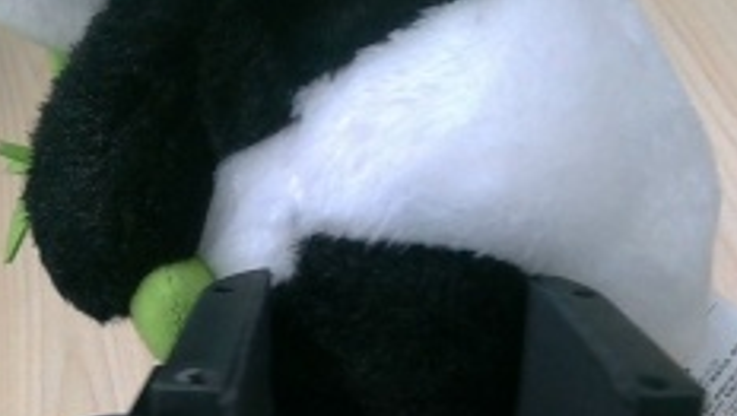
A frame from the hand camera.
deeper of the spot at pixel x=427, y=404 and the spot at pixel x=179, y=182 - the spot at pixel x=179, y=182
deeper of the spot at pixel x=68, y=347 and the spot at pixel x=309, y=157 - the spot at pixel x=68, y=347
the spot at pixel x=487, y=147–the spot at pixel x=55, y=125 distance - 3 inches
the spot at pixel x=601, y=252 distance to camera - 5 inches
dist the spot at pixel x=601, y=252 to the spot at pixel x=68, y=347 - 8 inches
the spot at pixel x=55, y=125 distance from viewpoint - 5 inches
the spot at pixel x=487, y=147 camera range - 5 inches
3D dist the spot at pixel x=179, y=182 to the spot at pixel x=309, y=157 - 1 inch
